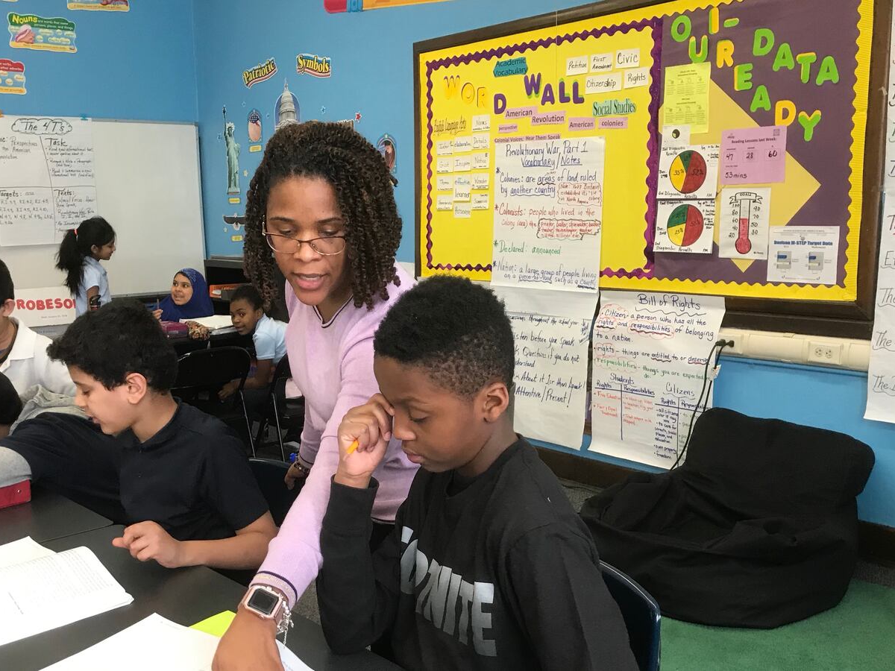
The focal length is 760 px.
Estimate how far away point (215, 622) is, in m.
1.106
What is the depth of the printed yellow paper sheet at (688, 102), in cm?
297.5
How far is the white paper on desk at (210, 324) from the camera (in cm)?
440.8
